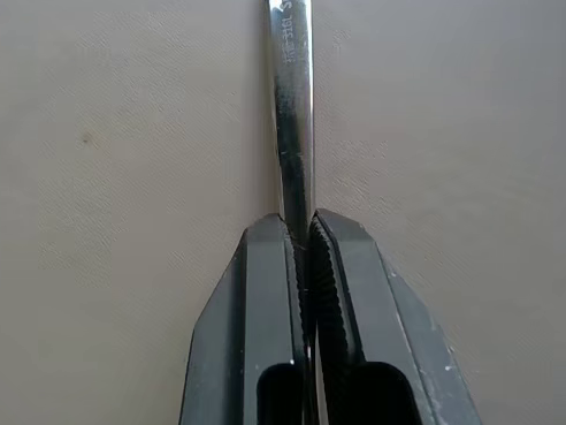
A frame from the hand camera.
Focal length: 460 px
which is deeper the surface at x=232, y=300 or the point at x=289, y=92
The point at x=289, y=92 is the farther one.
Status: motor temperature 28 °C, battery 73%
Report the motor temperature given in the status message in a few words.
28 °C
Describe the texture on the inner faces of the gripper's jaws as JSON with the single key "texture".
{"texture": "ridged"}
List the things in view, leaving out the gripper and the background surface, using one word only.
Handle
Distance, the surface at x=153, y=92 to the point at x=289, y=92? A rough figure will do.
roughly 4 cm
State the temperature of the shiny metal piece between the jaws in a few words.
Can't tell from the photo.
